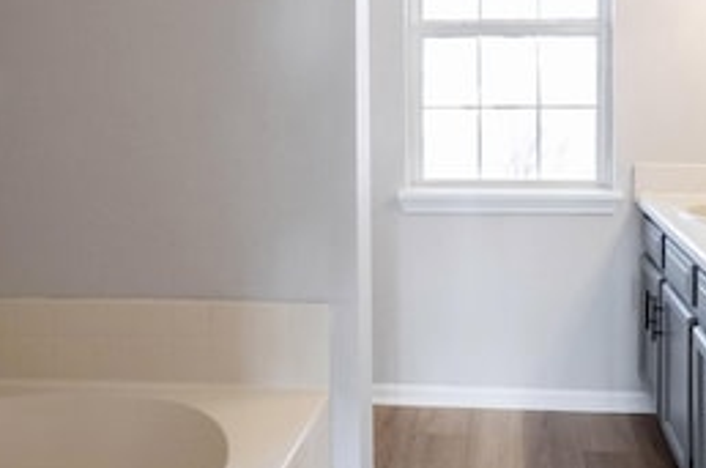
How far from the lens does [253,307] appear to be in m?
1.75

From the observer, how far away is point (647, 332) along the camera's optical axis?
2363 millimetres

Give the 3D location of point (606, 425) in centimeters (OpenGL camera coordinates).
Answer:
(98, -70, -254)

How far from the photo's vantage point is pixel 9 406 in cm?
177

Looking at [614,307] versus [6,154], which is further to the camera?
[614,307]

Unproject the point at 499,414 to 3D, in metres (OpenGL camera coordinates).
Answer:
(0.60, -0.67, -2.68)

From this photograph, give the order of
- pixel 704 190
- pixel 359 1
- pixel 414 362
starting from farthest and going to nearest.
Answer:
pixel 414 362, pixel 704 190, pixel 359 1

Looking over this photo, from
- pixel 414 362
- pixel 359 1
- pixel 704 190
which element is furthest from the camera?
pixel 414 362

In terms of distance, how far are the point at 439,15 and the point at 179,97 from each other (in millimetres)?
1291

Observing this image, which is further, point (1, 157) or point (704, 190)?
point (704, 190)

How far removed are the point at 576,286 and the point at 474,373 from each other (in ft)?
1.75

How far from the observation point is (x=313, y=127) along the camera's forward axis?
164cm

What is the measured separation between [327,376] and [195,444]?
317 mm

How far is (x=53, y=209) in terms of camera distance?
5.99 feet

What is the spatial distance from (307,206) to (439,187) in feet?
3.68

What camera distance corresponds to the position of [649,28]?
2.28m

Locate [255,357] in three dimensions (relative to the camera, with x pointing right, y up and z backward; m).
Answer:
(-0.21, -0.28, -1.77)

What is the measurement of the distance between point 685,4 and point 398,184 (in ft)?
4.36

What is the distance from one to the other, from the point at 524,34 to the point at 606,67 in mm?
357

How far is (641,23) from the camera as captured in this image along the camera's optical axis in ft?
7.49

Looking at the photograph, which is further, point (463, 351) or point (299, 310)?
point (463, 351)

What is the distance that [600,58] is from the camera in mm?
2438

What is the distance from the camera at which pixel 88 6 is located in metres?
1.69
